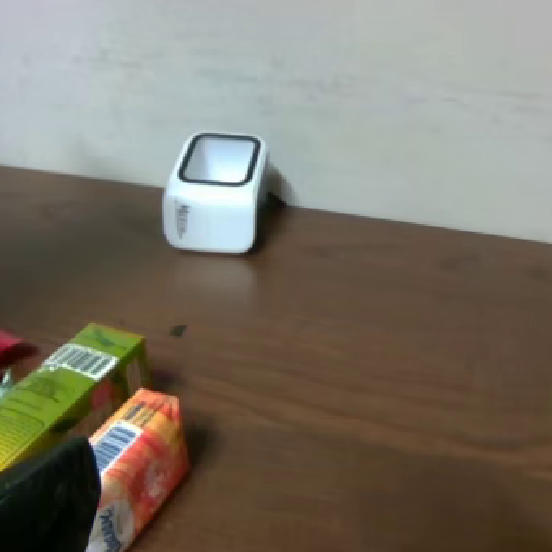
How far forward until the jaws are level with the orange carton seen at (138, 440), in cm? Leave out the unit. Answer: 11.7
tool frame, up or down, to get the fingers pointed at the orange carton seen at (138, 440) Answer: down
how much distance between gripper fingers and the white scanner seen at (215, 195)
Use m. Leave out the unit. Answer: 0.429
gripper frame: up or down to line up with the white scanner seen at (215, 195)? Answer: down
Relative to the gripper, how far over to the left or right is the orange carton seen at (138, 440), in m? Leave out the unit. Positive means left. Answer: 0.100
